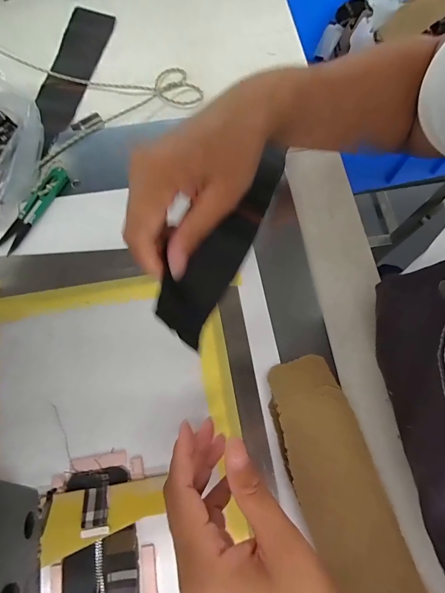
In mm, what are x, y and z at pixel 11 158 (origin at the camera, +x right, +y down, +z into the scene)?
(-216, -141, 322)

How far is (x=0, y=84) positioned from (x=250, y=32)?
0.324 metres

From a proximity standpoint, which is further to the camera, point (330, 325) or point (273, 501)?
point (330, 325)

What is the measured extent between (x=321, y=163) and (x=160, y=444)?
321 mm

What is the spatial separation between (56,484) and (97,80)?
44.8 centimetres

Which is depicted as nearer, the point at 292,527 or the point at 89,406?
the point at 292,527

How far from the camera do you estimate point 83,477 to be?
0.817 ft

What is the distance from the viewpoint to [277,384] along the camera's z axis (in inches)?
10.57

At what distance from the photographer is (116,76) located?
15.77 inches

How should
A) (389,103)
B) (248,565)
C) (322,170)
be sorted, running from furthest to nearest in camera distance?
(322,170) > (389,103) > (248,565)

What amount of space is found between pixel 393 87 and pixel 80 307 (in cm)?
34.5

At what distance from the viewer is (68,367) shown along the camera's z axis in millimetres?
276

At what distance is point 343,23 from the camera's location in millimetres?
610

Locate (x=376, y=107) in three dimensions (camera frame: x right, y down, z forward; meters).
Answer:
(0.137, -0.167, 0.287)

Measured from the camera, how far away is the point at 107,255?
31.6cm

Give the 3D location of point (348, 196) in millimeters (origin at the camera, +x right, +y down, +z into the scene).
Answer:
(135, -106, 343)

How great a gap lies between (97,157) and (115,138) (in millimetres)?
31

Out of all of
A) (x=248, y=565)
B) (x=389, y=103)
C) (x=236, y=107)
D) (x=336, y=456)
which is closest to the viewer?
(x=248, y=565)

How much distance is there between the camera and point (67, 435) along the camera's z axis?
0.855ft

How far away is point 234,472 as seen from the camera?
17.9 cm

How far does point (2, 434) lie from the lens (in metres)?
0.260

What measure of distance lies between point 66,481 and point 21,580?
133 mm

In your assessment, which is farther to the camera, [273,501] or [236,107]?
[236,107]
